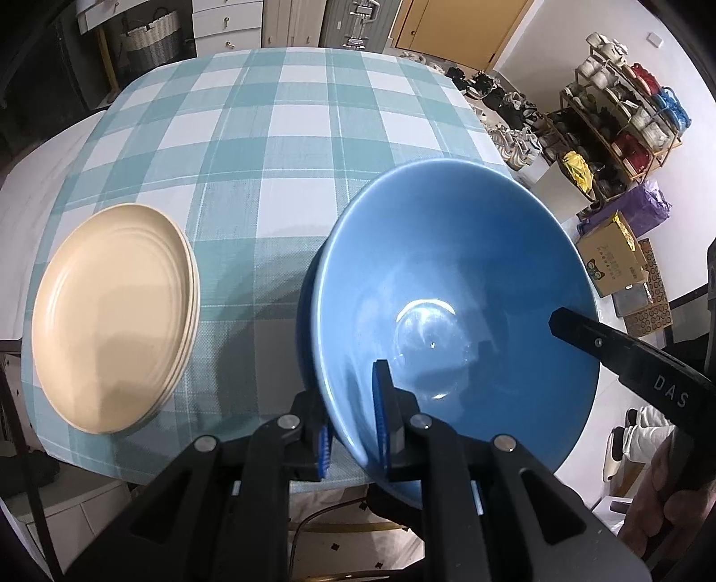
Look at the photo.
> How far into the scene is the spot at pixel <368, 217>, counting from the camera?
The spot at pixel <368, 217> sits about 11.8 centimetres away.
> Which of these is closer to the viewer: the light blue bowl at <452, 308> or the spot at pixel <214, 130>?
Going with the light blue bowl at <452, 308>.
> Depth of the checked table at <286, 148> from the viewer?
About 27.4 centimetres.
